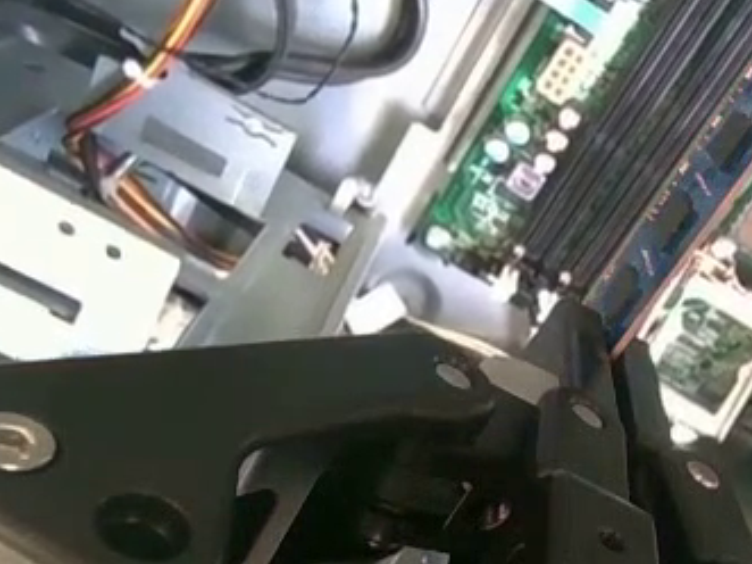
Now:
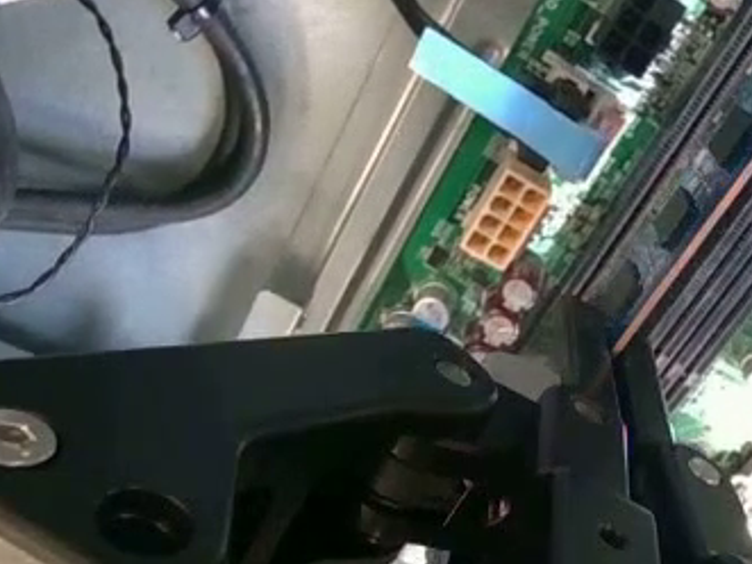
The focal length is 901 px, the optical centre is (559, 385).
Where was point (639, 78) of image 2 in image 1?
out of view
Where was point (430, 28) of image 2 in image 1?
out of view
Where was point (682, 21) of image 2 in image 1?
out of view
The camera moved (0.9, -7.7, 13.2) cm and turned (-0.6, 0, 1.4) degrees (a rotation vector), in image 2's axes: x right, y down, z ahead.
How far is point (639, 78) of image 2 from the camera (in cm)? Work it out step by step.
Match in image 1: out of view, so can't triangulate
Estimated depth ≈ 16.2 cm
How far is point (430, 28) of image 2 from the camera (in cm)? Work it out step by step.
Match in image 1: out of view, so can't triangulate
Estimated depth ≈ 14.9 cm
